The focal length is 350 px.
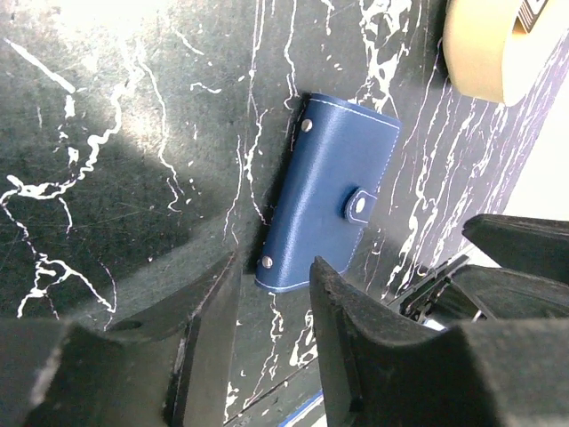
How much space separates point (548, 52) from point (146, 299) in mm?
336

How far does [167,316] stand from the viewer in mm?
81

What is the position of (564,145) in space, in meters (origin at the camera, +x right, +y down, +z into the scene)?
(0.465, -0.114, 0.560)

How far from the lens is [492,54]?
20.5 cm

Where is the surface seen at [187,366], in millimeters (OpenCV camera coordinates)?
(-18, 30, 69)

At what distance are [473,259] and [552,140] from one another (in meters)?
0.233

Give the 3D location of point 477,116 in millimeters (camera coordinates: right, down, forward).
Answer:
(194, -97, 336)

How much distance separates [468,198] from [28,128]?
1.501ft

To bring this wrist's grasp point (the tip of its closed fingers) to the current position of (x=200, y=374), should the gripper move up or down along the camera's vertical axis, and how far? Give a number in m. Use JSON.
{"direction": "down", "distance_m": 0.017}

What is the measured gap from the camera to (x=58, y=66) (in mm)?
98

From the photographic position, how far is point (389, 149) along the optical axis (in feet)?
0.686

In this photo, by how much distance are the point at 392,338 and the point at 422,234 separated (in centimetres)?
33.5

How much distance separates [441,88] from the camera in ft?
0.854

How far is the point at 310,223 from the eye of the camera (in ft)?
0.605

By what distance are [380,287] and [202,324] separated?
30.2 cm

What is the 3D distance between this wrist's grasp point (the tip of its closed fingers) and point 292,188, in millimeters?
42

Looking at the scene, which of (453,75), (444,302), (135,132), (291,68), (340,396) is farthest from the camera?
(444,302)

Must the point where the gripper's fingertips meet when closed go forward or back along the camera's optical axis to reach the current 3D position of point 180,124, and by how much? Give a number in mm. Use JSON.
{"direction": "back", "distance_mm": 18}

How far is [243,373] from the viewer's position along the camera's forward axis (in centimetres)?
23.9

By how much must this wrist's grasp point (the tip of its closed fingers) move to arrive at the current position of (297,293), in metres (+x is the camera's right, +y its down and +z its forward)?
(0.015, 0.035, 0.094)

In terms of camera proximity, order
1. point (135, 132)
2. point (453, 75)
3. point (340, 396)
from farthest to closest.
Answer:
point (453, 75)
point (135, 132)
point (340, 396)

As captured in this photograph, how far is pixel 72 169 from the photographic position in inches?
4.40

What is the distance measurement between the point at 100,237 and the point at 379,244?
0.766 feet

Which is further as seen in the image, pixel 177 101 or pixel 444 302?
pixel 444 302

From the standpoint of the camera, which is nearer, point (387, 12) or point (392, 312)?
point (392, 312)

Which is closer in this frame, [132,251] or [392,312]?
[392,312]

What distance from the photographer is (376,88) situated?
205 mm
